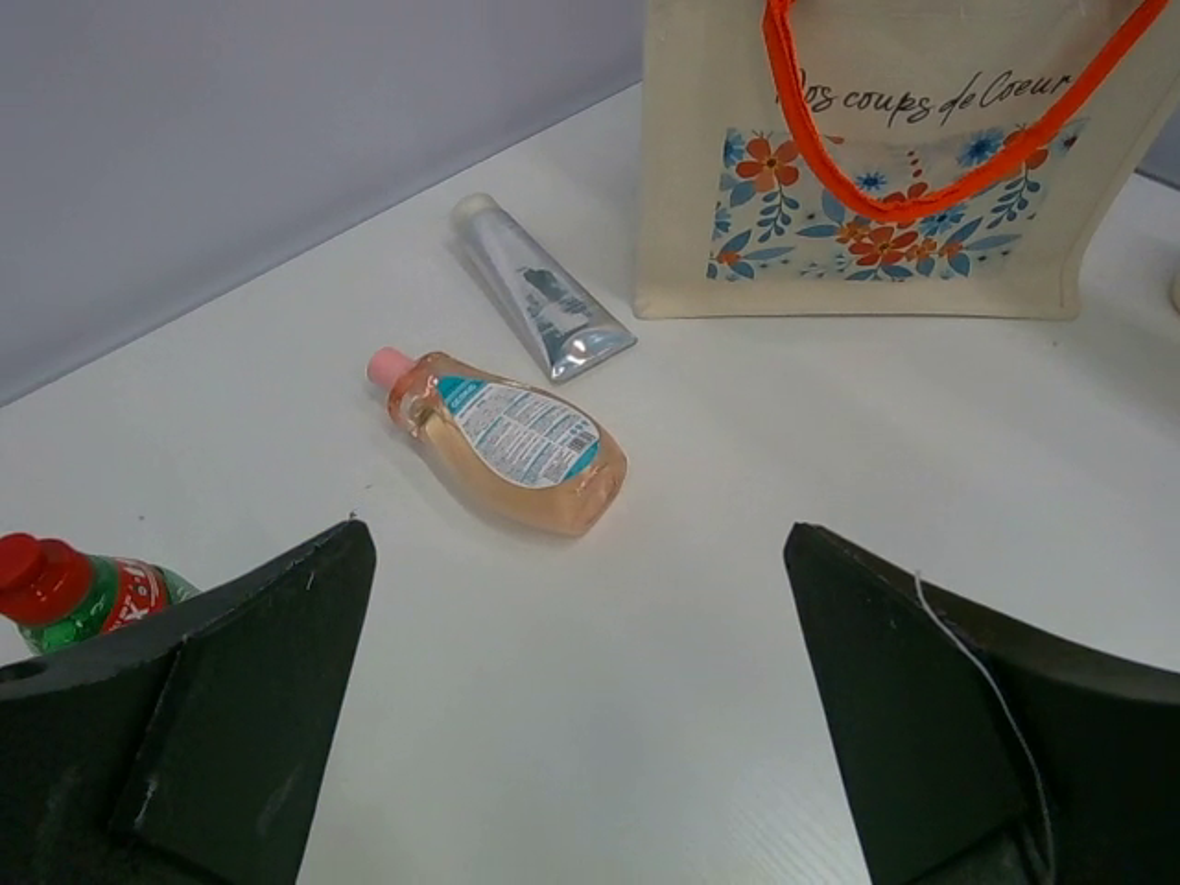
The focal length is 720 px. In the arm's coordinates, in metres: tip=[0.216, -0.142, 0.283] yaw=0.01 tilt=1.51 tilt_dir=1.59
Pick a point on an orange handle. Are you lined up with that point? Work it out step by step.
Orange handle: at (1029, 139)
Spot straight below the gripper: (627, 805)
Offset right in the picture ≈ 0.255 m
Offset up in the picture ≈ 0.337 m
Picture right, in the arm's axes = (cos(yaw), sin(yaw)) = (cos(0.01), sin(0.01)) = (1.000, 0.010)
Picture up, in the arm's axes = (-sin(yaw), cos(yaw)) = (-0.010, 1.000)
Move = offset right × picture right + offset up × picture up = 0.255 × (1.000, 0.010) + 0.337 × (-0.010, 1.000) = (0.252, 0.340) m
New position = tip + move = (0.216, -0.142) + (0.252, 0.340) = (0.468, 0.198) m
Length of the move = √(0.252² + 0.340²) = 0.423 m
Lined up (within 0.02 m)? 0.423 ≥ 0.02, so no
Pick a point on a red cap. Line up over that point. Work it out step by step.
Red cap: at (43, 572)
Spot straight below the gripper: (627, 805)
Offset right in the picture ≈ -0.198 m
Offset up in the picture ≈ 0.038 m
Picture right, in the arm's axes = (cos(yaw), sin(yaw)) = (cos(0.01), sin(0.01)) = (1.000, 0.010)
Picture up, in the arm's axes = (-sin(yaw), cos(yaw)) = (-0.010, 1.000)
Move = offset right × picture right + offset up × picture up = -0.198 × (1.000, 0.010) + 0.038 × (-0.010, 1.000) = (-0.198, 0.036) m
New position = tip + move = (0.216, -0.142) + (-0.198, 0.036) = (0.018, -0.106) m
Length of the move = √((-0.198)² + 0.036²) = 0.201 m
Lined up already (within 0.02 m)? 0.201 ≥ 0.02, so no
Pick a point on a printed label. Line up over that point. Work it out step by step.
Printed label: at (526, 434)
Spot straight below the gripper: (627, 805)
Offset right in the picture ≈ -0.058 m
Offset up in the picture ≈ 0.205 m
Picture right, in the arm's axes = (cos(yaw), sin(yaw)) = (cos(0.01), sin(0.01)) = (1.000, 0.010)
Picture up, in the arm's axes = (-sin(yaw), cos(yaw)) = (-0.010, 1.000)
Move = offset right × picture right + offset up × picture up = -0.058 × (1.000, 0.010) + 0.205 × (-0.010, 1.000) = (-0.060, 0.204) m
New position = tip + move = (0.216, -0.142) + (-0.060, 0.204) = (0.156, 0.062) m
Length of the move = √((-0.060)² + 0.204²) = 0.213 m
Lined up already (within 0.02 m)? 0.213 ≥ 0.02, so no
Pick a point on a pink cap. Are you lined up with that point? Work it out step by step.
Pink cap: at (391, 364)
Spot straight below the gripper: (627, 805)
Offset right in the picture ≈ -0.162 m
Offset up in the picture ≈ 0.281 m
Picture right, in the arm's axes = (cos(yaw), sin(yaw)) = (cos(0.01), sin(0.01)) = (1.000, 0.010)
Picture up, in the arm's axes = (-sin(yaw), cos(yaw)) = (-0.010, 1.000)
Move = offset right × picture right + offset up × picture up = -0.162 × (1.000, 0.010) + 0.281 × (-0.010, 1.000) = (-0.165, 0.279) m
New position = tip + move = (0.216, -0.142) + (-0.165, 0.279) = (0.051, 0.137) m
Length of the move = √((-0.165)² + 0.279²) = 0.324 m
Lined up (within 0.02 m)? 0.324 ≥ 0.02, so no
